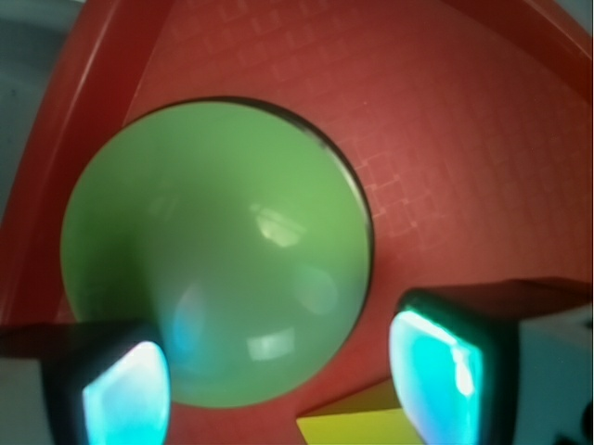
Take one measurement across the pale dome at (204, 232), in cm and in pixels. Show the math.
Actual size ≈ 6.7 cm
Opposite edges: (103, 147), (341, 346)
Apparent size = sqrt((341 - 103)^2 + (346 - 147)^2) = 310 px
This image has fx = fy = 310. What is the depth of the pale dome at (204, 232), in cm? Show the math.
Distance = focal length * actual size / apparent size = 310 * 6.7 / 310 = 6.7 cm
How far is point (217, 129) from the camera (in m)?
0.063
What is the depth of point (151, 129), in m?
0.063
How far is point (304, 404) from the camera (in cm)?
10.1
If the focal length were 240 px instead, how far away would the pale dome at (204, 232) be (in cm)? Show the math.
Distance = focal length * actual size / apparent size = 240 * 6.7 / 310 = 5.2 cm
